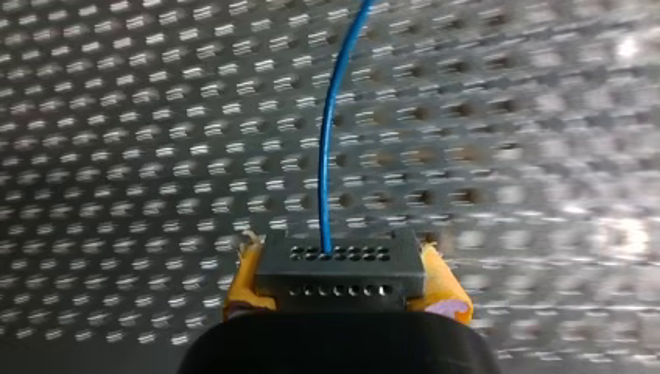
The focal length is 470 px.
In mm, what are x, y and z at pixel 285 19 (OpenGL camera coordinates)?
(-23, 90, -234)

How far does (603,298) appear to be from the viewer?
7.93 inches

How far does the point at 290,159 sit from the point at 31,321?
0.588 ft

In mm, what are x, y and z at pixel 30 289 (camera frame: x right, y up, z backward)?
(-172, -51, -269)

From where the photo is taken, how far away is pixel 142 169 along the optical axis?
0.826 ft

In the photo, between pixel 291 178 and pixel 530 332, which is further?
pixel 291 178

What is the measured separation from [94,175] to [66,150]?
0.023 meters

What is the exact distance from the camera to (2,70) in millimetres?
272

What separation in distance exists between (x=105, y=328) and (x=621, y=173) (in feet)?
0.875

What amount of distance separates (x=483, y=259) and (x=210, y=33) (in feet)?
0.575

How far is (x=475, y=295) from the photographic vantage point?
0.699 ft

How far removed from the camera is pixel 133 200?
253mm

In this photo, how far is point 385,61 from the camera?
0.730 feet

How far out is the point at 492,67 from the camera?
0.212 metres

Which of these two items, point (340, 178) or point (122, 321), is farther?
point (122, 321)

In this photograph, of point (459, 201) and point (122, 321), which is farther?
point (122, 321)

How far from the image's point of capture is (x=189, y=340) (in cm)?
24.6

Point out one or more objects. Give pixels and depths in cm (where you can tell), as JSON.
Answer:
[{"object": "perforated bench", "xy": [117, 117], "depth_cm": 25.5}, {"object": "connector", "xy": [340, 275], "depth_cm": 11.6}, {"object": "blue cable", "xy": [326, 156]}]
